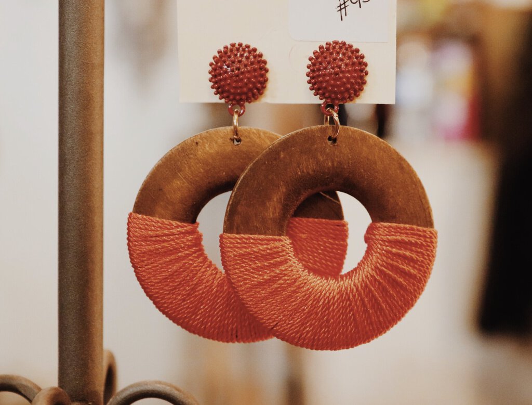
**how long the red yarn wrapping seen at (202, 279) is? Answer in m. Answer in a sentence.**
The real-world length of the red yarn wrapping seen at (202, 279) comes to approximately 0.050 meters.

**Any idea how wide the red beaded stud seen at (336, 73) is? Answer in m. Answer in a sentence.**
The true width of the red beaded stud seen at (336, 73) is 0.014 meters.

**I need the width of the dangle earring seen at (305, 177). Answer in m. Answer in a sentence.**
The real width of the dangle earring seen at (305, 177) is roughly 0.049 meters.

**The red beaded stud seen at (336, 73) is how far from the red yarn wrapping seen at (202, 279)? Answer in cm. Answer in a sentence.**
The segment joining the red yarn wrapping seen at (202, 279) and the red beaded stud seen at (336, 73) has a length of 5.9 centimeters.

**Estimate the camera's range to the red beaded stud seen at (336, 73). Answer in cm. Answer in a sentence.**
The depth of the red beaded stud seen at (336, 73) is 16.8 centimeters.

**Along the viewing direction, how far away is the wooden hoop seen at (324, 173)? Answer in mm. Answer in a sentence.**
The depth of the wooden hoop seen at (324, 173) is 163 millimeters.

